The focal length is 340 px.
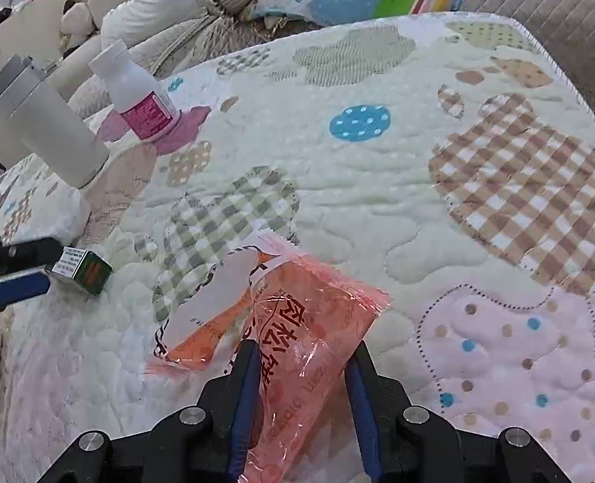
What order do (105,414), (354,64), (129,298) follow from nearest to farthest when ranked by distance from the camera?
(105,414), (129,298), (354,64)

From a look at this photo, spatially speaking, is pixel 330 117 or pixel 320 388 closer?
pixel 320 388

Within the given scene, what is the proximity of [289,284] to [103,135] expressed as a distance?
16.38 inches

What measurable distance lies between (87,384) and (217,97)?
0.275 meters

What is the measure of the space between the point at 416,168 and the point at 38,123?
1.136 ft

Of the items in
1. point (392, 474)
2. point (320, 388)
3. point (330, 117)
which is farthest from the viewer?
point (330, 117)

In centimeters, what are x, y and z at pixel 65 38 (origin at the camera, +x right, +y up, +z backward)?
(-134.7, 122.5, -138.6)

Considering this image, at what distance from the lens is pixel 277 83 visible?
0.934 feet

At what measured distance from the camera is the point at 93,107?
1.109m

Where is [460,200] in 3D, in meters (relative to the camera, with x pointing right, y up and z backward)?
(0.080, 0.021, -0.153)

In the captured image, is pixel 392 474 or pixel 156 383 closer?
pixel 392 474

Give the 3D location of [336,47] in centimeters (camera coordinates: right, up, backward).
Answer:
(3.8, 19.1, -29.5)

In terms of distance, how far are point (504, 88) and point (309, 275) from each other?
0.662ft

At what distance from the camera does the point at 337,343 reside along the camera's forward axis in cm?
10.2

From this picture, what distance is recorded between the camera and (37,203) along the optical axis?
1.238 ft

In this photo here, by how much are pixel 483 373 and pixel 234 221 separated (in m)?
0.152

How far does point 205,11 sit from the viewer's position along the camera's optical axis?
1.297 metres

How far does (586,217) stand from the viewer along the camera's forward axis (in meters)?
0.122

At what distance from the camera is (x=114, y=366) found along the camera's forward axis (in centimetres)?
16.8

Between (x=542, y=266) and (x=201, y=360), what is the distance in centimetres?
15.8

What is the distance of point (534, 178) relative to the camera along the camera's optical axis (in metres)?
0.145

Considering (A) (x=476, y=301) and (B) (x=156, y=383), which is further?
(B) (x=156, y=383)

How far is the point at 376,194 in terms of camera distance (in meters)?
0.173
